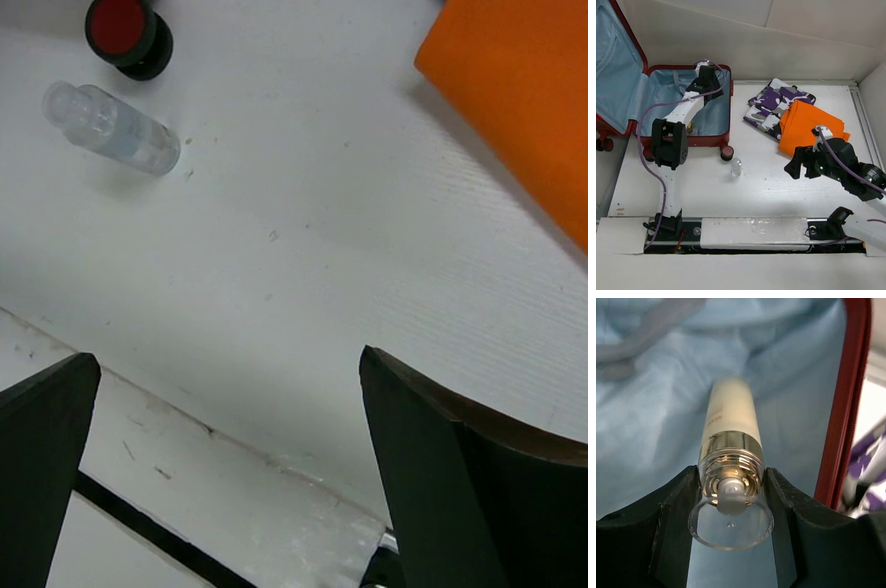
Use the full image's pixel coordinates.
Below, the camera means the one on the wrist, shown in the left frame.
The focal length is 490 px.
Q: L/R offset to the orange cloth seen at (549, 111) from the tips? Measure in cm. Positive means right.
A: +17.3
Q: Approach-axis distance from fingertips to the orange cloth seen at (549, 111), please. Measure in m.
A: 0.164
